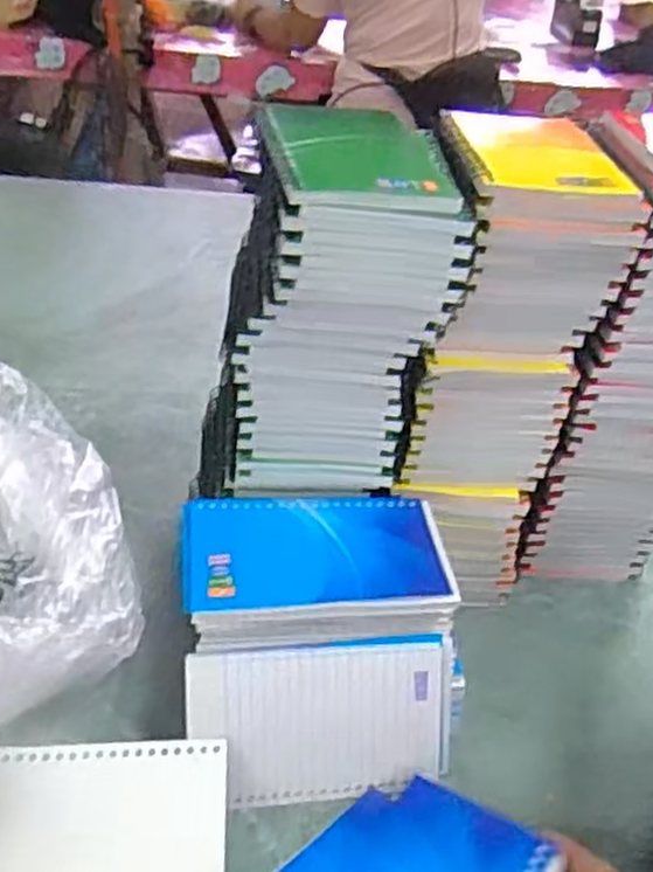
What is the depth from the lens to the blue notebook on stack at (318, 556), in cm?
44.9
